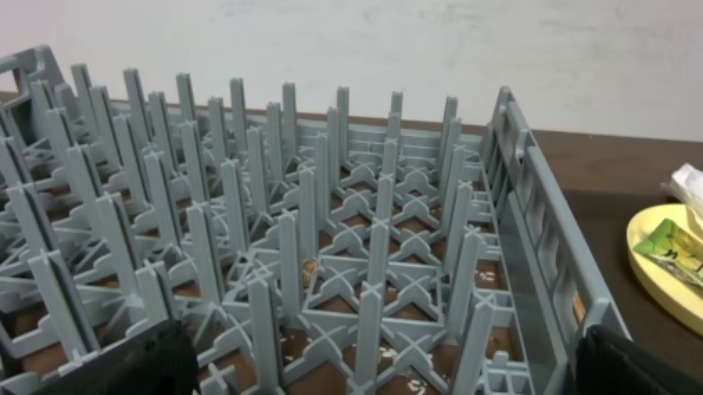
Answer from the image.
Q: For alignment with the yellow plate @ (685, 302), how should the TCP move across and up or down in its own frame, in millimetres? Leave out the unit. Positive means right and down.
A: [+225, +154]
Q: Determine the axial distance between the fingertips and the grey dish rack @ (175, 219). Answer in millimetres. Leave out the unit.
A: 225
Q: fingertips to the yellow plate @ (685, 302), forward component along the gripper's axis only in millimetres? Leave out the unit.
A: 193
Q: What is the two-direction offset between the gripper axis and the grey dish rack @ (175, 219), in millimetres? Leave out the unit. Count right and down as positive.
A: [-161, +101]
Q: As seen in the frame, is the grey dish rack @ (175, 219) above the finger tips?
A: yes
